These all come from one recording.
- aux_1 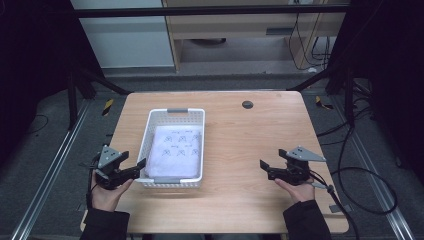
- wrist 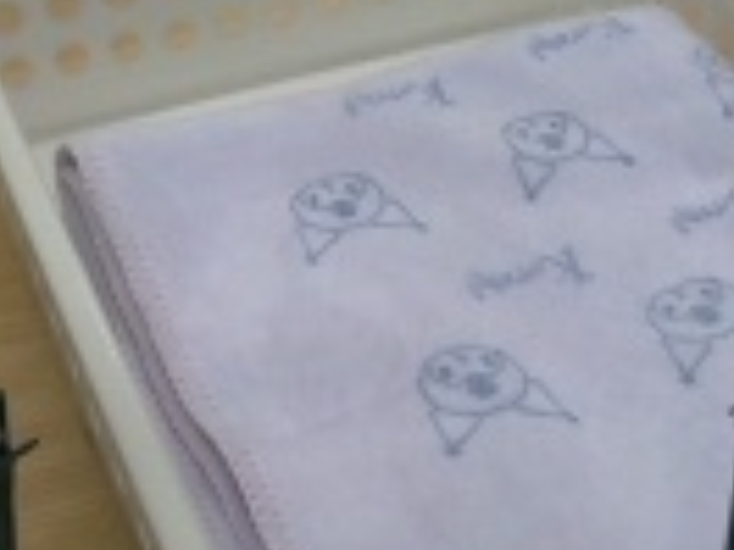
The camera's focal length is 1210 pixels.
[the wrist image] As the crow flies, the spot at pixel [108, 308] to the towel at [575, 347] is 97 millimeters.
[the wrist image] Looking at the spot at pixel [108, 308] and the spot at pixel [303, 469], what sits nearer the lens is the spot at pixel [303, 469].
